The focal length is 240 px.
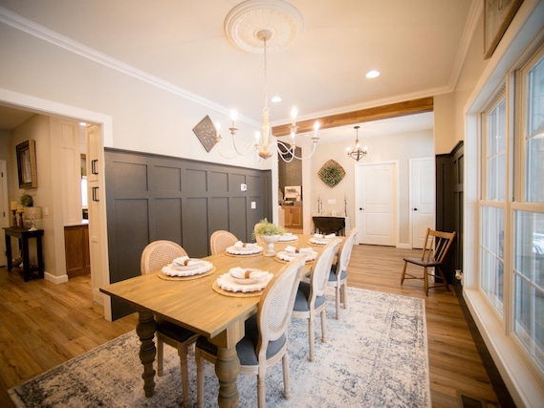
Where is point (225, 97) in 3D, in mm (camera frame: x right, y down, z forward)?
(-689, -1553, 3431)

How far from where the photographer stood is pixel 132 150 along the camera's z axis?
2631 mm

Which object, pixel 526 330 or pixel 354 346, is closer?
pixel 526 330

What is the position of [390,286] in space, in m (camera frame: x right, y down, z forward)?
(1.66, 1.15, 3.36)

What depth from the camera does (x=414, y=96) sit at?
3457mm

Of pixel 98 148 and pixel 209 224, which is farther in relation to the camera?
pixel 209 224

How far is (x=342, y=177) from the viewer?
6370 mm

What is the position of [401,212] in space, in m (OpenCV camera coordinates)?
(3.13, 0.20, 5.82)

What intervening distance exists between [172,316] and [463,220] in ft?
9.11

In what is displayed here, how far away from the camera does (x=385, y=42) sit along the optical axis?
223cm

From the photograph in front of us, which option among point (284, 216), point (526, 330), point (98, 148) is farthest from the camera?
point (284, 216)

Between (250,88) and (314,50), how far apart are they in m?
1.08

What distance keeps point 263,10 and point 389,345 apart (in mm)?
2858

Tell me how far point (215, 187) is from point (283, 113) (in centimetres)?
178

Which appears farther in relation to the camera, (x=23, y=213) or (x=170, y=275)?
(x=23, y=213)

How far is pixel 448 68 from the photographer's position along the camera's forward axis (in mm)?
2760

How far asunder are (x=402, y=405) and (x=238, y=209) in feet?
10.8

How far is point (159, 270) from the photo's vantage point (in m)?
1.79

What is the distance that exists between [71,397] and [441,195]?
4.31m

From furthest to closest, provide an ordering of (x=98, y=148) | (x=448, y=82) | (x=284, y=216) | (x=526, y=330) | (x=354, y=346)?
(x=284, y=216) > (x=448, y=82) > (x=98, y=148) > (x=354, y=346) > (x=526, y=330)

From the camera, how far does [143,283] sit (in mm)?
1518

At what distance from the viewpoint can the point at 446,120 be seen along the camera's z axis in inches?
129

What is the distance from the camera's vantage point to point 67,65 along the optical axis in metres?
2.13
